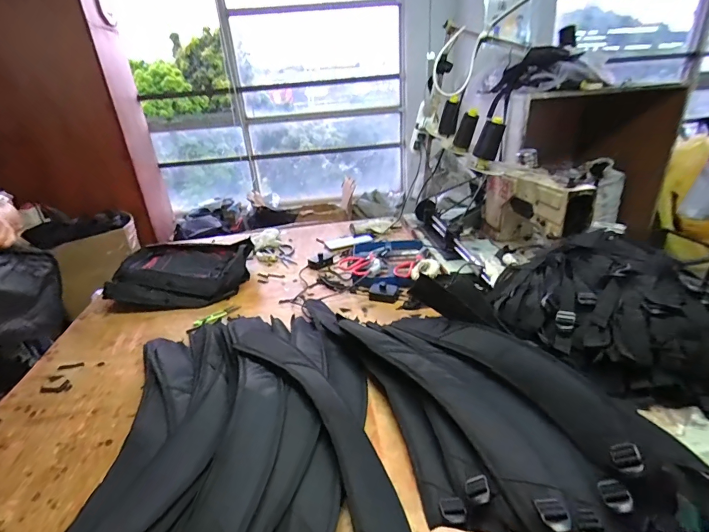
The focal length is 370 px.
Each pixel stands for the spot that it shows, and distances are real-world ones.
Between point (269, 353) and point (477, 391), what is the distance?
355 millimetres

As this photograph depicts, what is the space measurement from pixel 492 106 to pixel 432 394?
194.0cm

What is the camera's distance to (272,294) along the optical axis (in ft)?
3.461

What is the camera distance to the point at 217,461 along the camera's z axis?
491 mm

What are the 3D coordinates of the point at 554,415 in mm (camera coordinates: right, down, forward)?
(299, 223, 559)

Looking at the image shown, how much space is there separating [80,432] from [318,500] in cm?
47.4

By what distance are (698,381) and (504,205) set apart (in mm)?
711

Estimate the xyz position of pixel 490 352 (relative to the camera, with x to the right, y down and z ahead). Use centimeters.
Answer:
(23.7, 15.1, 65.3)

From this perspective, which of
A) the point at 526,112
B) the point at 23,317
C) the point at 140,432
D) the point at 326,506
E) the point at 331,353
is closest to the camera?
the point at 326,506

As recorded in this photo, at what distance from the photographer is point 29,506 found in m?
0.542

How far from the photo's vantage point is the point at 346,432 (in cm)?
55.5

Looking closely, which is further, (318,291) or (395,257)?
(395,257)

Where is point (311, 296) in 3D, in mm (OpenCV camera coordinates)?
(-119, 82, 1024)

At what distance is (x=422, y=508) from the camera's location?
0.497m

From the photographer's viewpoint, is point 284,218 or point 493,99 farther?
point 284,218

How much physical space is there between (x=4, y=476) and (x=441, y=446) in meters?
0.690

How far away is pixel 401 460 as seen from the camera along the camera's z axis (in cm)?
56.6

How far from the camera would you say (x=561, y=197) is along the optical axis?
931mm

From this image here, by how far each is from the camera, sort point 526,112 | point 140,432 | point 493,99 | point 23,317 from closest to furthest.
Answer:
1. point 140,432
2. point 23,317
3. point 526,112
4. point 493,99

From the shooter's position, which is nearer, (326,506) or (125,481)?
(326,506)

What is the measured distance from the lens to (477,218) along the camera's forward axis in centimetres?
135.9

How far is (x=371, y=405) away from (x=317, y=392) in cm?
12.9

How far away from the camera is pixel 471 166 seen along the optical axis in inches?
41.84
